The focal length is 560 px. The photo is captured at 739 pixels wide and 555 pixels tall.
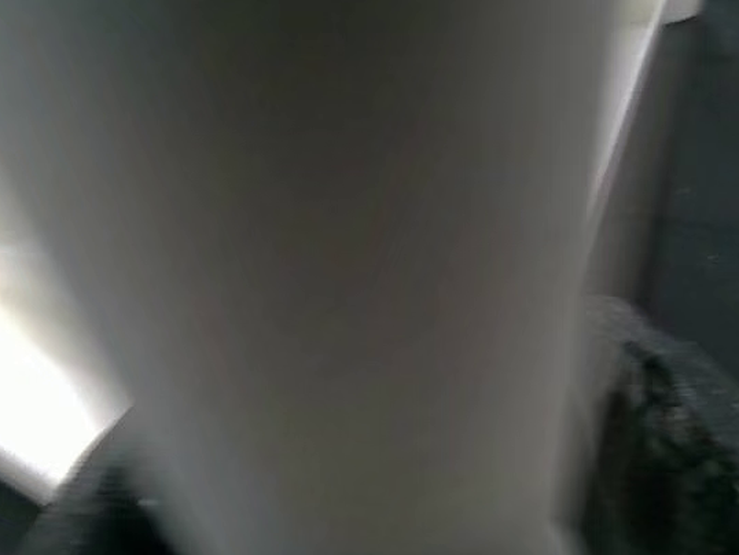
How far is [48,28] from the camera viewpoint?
43 millimetres

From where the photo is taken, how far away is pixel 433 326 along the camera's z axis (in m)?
0.05

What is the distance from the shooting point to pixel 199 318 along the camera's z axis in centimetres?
5.3

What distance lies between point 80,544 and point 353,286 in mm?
40

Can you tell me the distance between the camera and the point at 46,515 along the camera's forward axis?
6.1cm

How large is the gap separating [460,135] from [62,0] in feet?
0.11

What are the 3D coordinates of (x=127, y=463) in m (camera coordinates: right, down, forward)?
(-0.028, 0.022, 0.066)

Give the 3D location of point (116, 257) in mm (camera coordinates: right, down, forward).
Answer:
(-23, -2, 51)

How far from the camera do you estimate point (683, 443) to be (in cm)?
6.5

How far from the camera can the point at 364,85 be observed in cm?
4.3

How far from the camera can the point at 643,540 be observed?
2.83 inches

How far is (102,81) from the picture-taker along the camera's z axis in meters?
0.04

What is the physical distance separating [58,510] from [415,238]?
49 mm

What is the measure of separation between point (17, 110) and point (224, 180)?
18 millimetres

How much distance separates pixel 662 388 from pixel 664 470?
11mm

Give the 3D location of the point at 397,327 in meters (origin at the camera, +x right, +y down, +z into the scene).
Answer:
(0.002, 0.004, 0.051)

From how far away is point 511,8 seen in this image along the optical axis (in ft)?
0.14
